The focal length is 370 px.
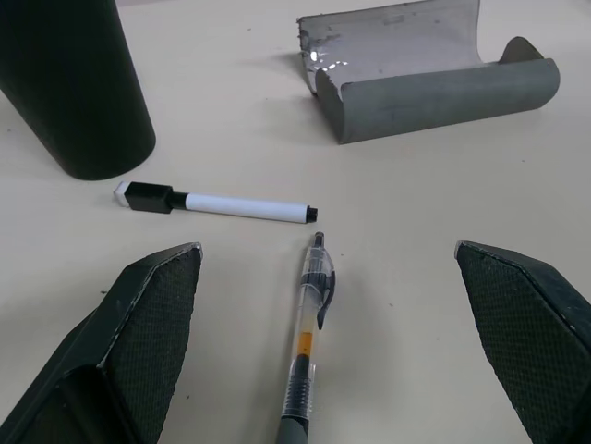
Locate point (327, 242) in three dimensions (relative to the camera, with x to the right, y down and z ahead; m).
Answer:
(0.016, 0.010, 0.190)

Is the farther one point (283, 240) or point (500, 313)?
point (283, 240)

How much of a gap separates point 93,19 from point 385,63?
21.9cm

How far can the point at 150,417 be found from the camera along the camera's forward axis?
67 millimetres

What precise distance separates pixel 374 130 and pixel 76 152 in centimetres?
18.7

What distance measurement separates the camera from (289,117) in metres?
0.271

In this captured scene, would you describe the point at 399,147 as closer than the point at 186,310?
No

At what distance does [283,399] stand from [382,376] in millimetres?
39

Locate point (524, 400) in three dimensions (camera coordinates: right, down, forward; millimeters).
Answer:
(46, 36, 72)

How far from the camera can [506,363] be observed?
0.257 feet

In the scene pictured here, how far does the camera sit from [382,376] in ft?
0.465

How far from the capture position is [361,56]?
0.299 metres

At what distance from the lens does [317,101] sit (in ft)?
0.933

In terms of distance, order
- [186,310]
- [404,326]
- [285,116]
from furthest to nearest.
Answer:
[285,116] > [404,326] > [186,310]

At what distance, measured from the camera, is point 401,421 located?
12.8 cm

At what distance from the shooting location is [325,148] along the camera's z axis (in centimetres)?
24.3

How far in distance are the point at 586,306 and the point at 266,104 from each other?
256 millimetres

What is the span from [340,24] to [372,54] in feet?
0.120

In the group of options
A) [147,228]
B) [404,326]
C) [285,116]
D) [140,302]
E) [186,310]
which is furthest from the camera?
[285,116]

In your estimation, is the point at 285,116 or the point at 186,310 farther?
the point at 285,116

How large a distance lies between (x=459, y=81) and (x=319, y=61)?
11.6cm

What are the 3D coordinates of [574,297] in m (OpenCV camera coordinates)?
(0.051, 0.014, 0.066)

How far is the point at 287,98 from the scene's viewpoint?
28.8 cm
